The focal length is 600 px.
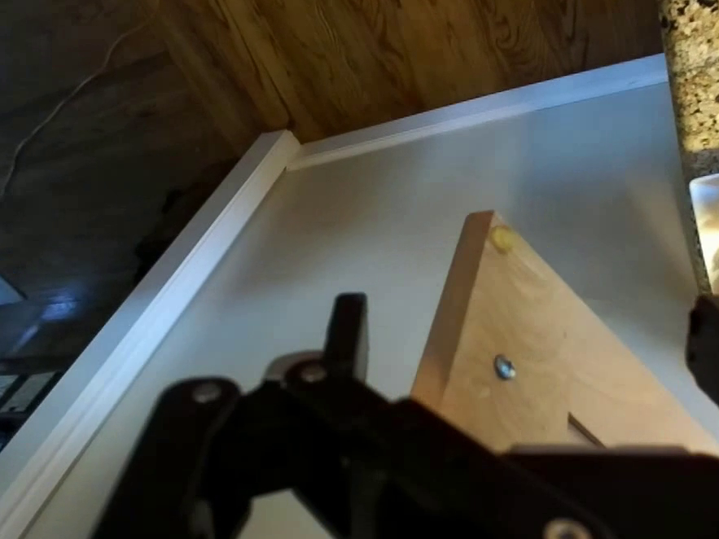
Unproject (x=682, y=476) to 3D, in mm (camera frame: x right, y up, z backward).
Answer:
(49, -32, -87)

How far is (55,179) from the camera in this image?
2.892 m

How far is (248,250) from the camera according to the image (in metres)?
1.782

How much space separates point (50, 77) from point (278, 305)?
5.305 feet

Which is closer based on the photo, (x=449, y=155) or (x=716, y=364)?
(x=716, y=364)

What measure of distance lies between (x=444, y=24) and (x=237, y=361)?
1086 mm

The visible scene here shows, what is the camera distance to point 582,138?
4.621 ft

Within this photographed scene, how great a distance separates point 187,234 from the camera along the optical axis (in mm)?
1850

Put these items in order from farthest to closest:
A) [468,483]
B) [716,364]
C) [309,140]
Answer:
[309,140], [716,364], [468,483]

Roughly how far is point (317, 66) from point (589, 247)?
1.168m

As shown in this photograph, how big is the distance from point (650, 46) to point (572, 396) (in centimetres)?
161.6

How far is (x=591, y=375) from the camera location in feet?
0.722

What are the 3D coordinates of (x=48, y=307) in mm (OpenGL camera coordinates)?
(-1867, -229, -3829)

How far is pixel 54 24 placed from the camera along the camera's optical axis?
2.262 meters

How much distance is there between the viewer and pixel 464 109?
5.890ft

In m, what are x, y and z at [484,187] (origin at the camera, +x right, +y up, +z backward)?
(0.310, 0.203, -1.450)

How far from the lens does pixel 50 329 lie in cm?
405.6

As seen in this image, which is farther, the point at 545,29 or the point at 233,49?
the point at 233,49

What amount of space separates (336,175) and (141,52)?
2.934 feet

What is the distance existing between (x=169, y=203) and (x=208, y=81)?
2.497 ft

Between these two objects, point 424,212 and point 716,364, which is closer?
point 716,364

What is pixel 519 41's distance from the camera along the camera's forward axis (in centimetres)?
164.0

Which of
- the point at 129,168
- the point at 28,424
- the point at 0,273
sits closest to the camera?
the point at 28,424
